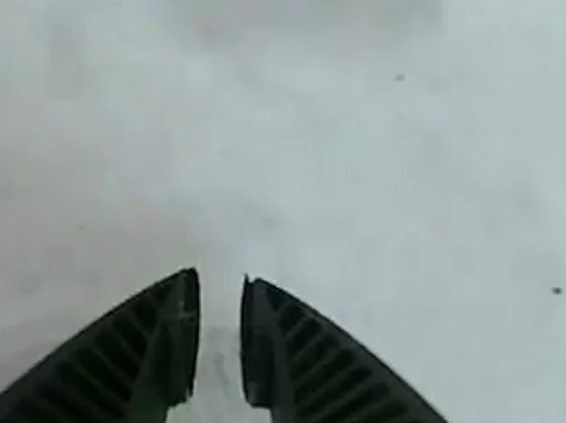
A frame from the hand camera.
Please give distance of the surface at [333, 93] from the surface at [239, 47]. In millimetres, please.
18 mm
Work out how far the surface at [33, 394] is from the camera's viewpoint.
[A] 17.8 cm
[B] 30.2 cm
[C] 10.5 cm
[C] 10.5 cm
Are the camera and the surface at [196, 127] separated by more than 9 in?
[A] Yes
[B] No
[B] No
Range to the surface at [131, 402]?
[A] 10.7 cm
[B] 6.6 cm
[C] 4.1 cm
[A] 10.7 cm
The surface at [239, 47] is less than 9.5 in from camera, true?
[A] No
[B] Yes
[B] Yes
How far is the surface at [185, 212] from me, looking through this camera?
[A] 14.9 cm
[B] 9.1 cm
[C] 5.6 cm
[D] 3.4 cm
[A] 14.9 cm
